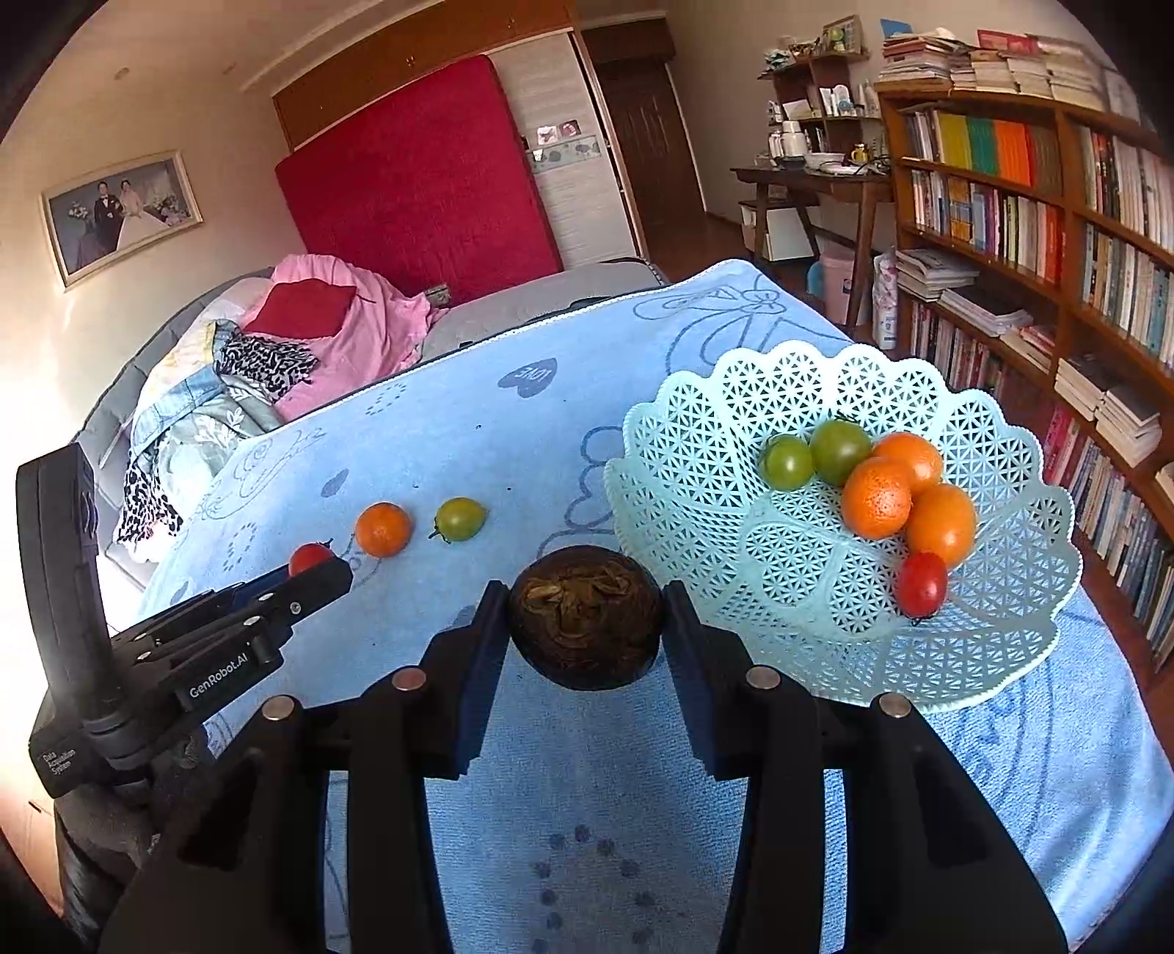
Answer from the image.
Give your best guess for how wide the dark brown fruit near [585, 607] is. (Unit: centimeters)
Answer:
Just about 3.8 centimeters.
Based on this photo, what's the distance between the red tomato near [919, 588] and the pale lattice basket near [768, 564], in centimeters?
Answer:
Straight line: 7.3 centimeters.
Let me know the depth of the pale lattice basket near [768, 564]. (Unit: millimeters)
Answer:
Looks like 195 millimeters.
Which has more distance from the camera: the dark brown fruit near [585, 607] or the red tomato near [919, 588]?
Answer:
The red tomato, I'd say.
